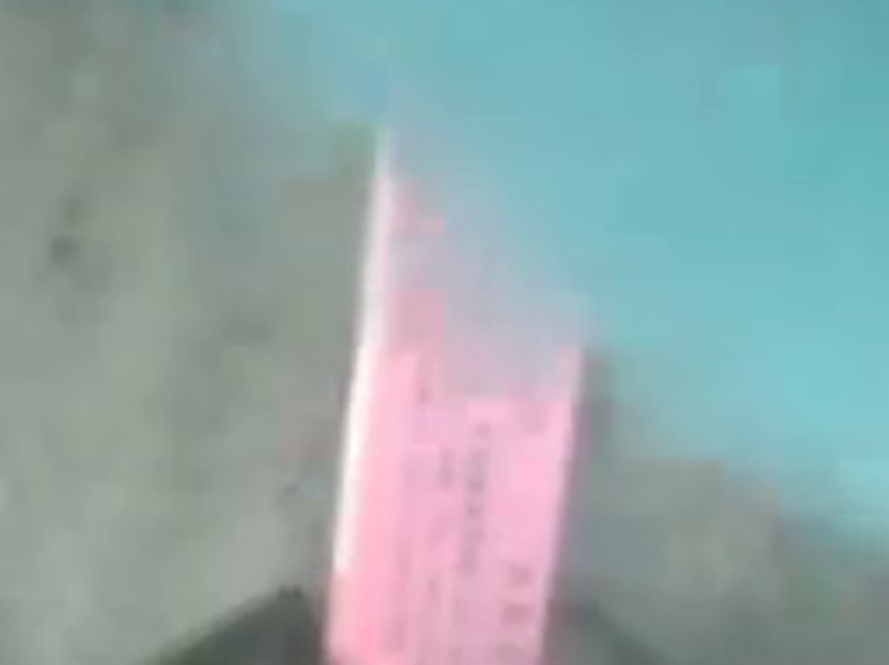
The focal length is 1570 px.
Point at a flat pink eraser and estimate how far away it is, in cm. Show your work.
Location: (453, 512)
Edge pixels: (340, 465), (569, 489)
Apparent span = √((569 − 340)² + (489 − 465)²) = 230 px
Actual span ≈ 1.7 cm
Distance from the camera = focal length × actual span / apparent span = 1570 × 1.7 / 230 = 11.6 cm
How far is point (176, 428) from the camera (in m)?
0.120
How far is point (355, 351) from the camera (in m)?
0.121
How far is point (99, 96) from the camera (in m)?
0.115
